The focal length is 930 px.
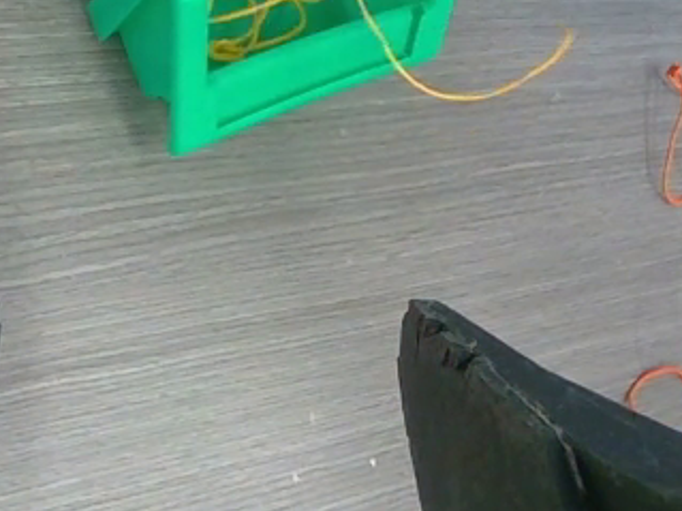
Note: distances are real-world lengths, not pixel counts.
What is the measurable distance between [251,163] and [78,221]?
0.073m

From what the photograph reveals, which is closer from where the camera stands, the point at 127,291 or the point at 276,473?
the point at 127,291

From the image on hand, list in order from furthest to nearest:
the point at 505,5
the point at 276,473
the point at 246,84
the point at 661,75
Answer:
the point at 661,75 > the point at 505,5 > the point at 276,473 > the point at 246,84

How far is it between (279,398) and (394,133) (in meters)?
0.122

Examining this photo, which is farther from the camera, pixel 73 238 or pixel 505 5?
pixel 505 5

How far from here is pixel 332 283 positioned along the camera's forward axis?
369mm

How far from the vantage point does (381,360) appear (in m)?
0.377

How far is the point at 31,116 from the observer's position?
0.312m

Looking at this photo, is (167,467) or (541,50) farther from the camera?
(541,50)

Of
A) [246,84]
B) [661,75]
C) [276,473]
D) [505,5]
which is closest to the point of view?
[246,84]

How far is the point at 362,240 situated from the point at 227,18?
104mm

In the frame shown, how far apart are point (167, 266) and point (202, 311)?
2.1cm

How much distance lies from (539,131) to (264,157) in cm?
14.3

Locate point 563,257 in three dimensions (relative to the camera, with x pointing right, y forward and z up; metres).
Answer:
(0.098, 0.434, 0.000)

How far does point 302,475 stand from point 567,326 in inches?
5.78

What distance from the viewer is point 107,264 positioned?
12.66 inches

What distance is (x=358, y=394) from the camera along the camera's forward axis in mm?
370

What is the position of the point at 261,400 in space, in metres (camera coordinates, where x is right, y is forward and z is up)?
(-0.031, 0.348, -0.054)

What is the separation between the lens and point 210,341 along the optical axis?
33.9 cm

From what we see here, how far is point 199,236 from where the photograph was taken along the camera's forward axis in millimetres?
341

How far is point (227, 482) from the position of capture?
0.337 m

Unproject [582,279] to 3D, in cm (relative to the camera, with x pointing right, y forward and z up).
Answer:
(10.7, 43.8, -1.0)

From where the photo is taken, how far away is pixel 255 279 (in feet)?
1.153
